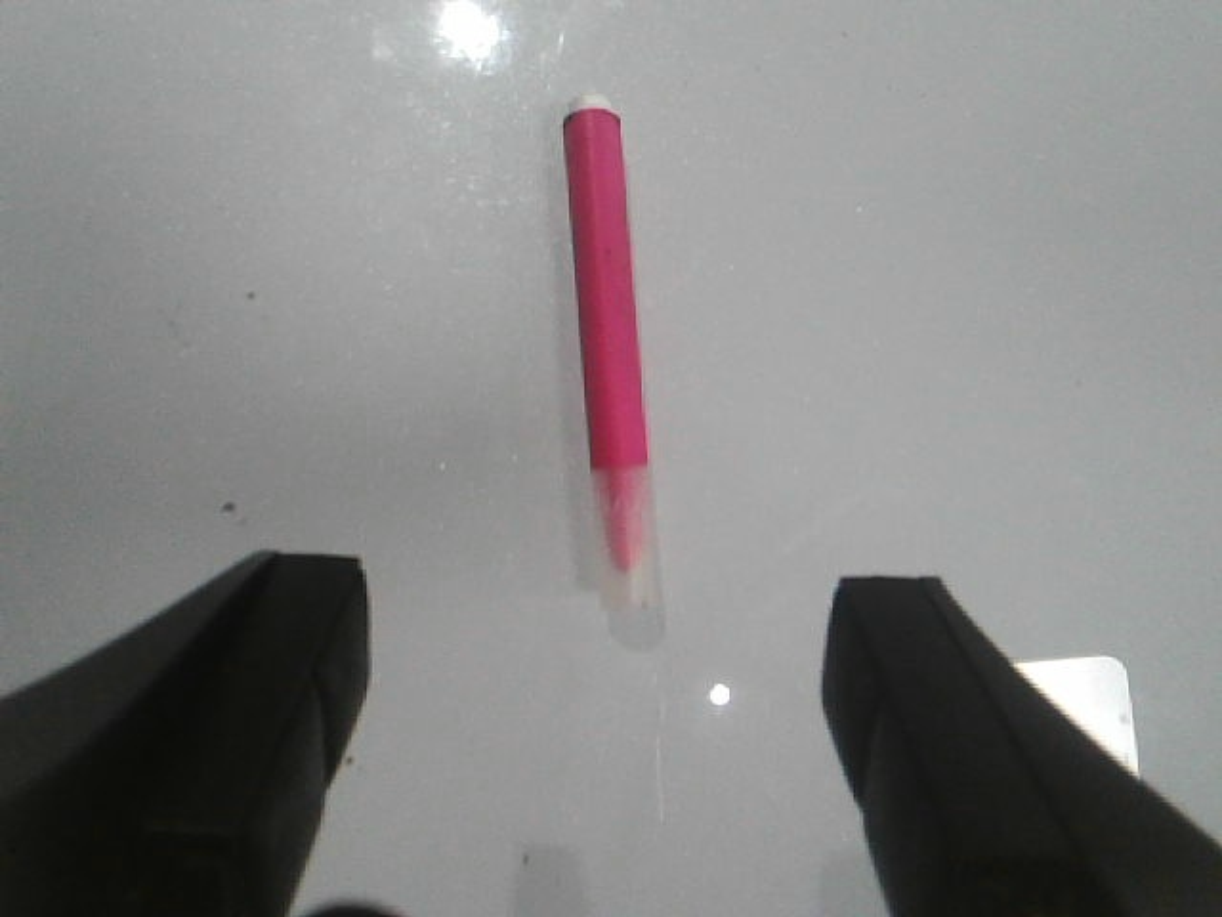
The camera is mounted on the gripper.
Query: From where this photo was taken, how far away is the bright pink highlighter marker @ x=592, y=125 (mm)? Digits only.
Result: 250
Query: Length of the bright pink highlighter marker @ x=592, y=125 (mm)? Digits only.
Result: 140
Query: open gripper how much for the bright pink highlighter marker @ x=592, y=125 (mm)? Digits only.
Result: 15
